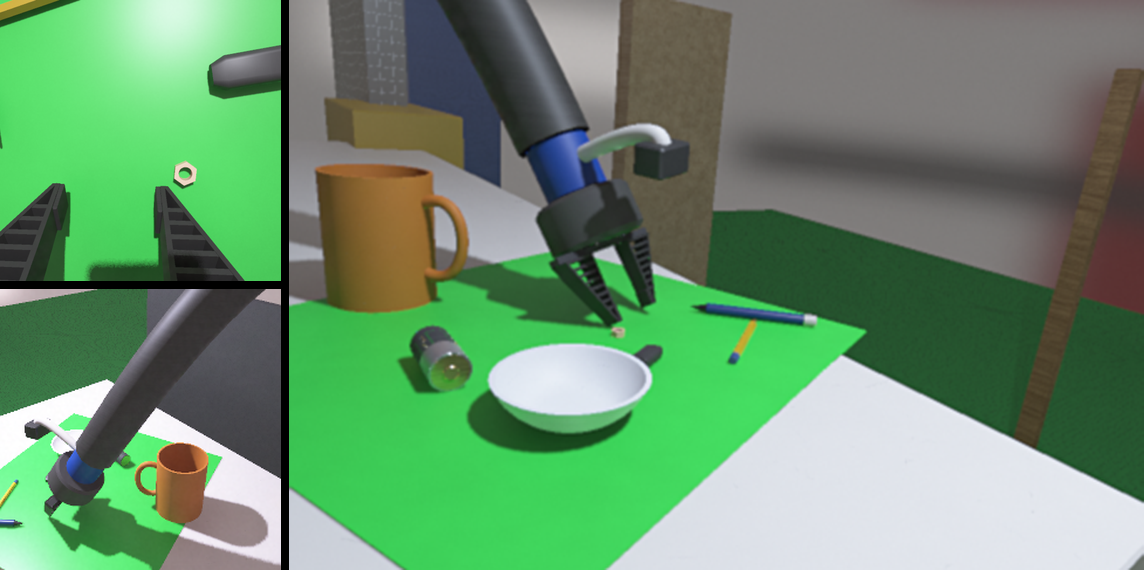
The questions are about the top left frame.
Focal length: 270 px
- Let me know the depth of the USB stick at (260, 67). [mm] A rough figure will do. Just the number.
= 116
- Where along the depth axis is the nut at (188, 179), counting from the camera in mm? A rough figure will do. Just the number.
= 126
- Estimate how far from the lens the surface at (204, 172) is. [mm] A rough figure will do. Just the number.
= 130
- what is distance between the USB stick at (260, 67) and the nut at (188, 179)
[mm] A rough figure will do. Just the number.
= 57
- Give me the depth of the surface at (44, 166). [mm] A rough figure will do. Just the number.
= 134
- Tell me the distance between the camera and the surface at (135, 34). [mm] A rough figure will do. Just the number.
= 128
- Q: distance between the surface at (244, 170) and the surface at (204, 172) in mm? A rough figure will do. Just the number.
= 18
- Give me the depth of the surface at (117, 5). [mm] A rough figure will do. Just the number.
= 128
